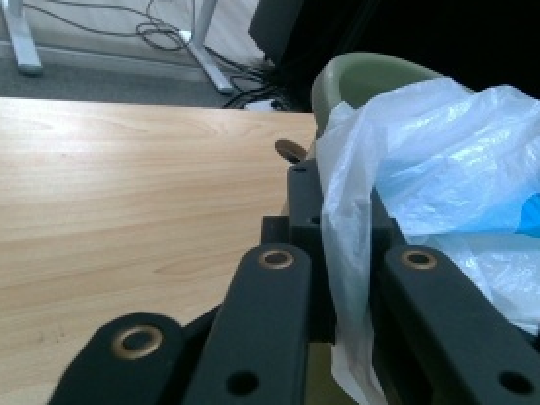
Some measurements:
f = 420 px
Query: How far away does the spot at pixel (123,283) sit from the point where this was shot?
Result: 299 millimetres
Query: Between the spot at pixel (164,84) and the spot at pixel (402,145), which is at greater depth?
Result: the spot at pixel (164,84)
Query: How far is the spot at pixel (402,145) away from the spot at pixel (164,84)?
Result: 1774 millimetres
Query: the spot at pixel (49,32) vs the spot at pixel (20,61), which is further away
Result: the spot at pixel (49,32)
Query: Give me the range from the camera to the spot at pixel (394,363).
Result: 71 millimetres
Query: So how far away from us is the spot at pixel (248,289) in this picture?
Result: 67 millimetres
